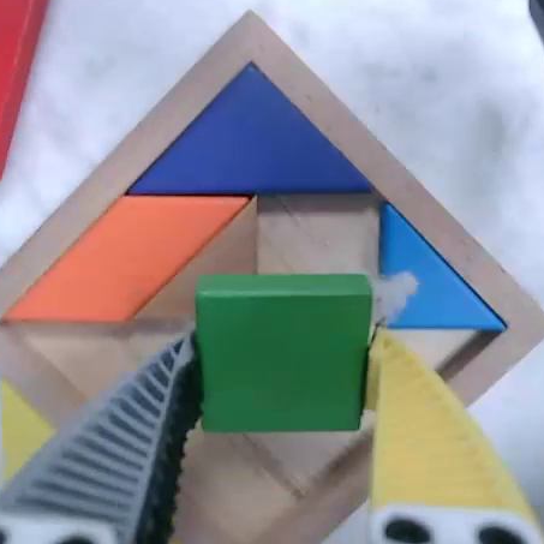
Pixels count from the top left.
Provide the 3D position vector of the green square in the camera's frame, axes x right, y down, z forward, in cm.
(0.7, 1.8, 11.4)
